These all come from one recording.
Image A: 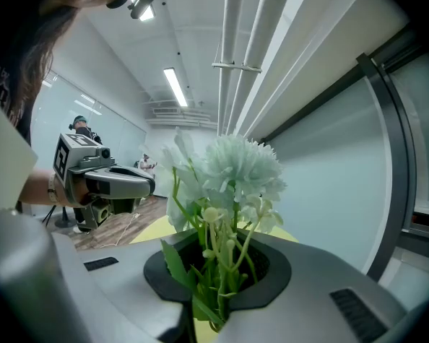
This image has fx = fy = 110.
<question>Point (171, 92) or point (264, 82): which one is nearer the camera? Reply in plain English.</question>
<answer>Going with point (264, 82).</answer>
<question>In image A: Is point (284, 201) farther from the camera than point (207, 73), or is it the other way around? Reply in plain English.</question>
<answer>That would be point (207, 73).</answer>
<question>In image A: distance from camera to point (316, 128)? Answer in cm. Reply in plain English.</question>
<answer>Around 70.7 cm.</answer>
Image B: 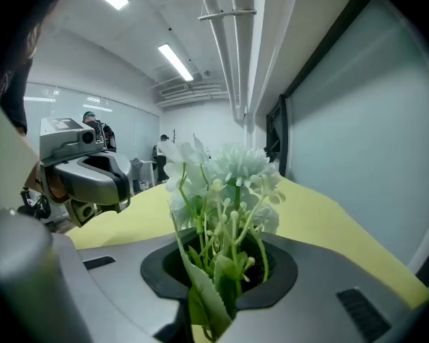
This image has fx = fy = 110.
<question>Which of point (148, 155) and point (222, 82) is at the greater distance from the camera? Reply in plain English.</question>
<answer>It's point (148, 155).</answer>
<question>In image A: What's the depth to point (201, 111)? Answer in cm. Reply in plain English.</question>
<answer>About 340.0 cm from the camera.</answer>
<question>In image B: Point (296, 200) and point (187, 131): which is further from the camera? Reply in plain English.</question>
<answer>Point (187, 131) sits farther back.</answer>
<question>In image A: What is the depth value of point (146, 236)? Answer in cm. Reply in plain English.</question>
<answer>40.9 cm, roughly.</answer>
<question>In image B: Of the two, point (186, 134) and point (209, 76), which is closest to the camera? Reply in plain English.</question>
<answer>Point (209, 76) is nearer the lens.</answer>
